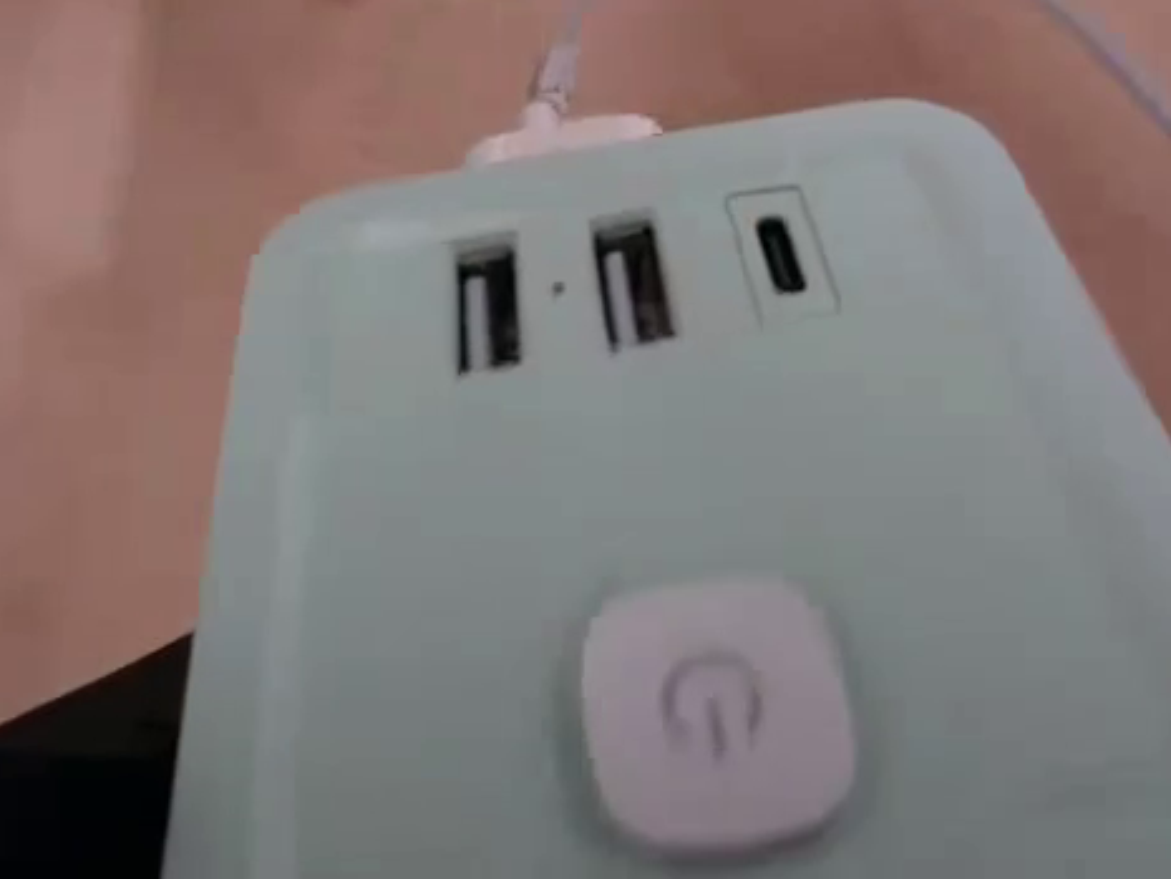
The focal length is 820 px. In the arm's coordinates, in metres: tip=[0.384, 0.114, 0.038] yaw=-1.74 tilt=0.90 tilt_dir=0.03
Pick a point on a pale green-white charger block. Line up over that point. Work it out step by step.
Pale green-white charger block: pixel (734, 552)
Going straight down, the gripper lands at: (664, 563)
Error right in the image ≈ 0.012 m
Error up in the image ≈ -0.019 m
Image right, in the arm's axes = (cos(yaw), sin(yaw)) = (cos(-1.74), sin(-1.74)) = (-0.168, -0.986)
Image up, in the arm's axes = (-sin(yaw), cos(yaw)) = (0.986, -0.168)
Move = error right × image right + error up × image up = 0.012 × (-0.168, -0.986) + (-0.019) × (0.986, -0.168) = (-0.021, -0.009) m
New position = tip + move = (0.384, 0.114) + (-0.021, -0.009) = (0.363, 0.105) m
Length of the move = √((-0.021)² + (-0.009)²) = 0.023 m
Lined up already (within 0.02 m)? 0.023 ≥ 0.02, so no
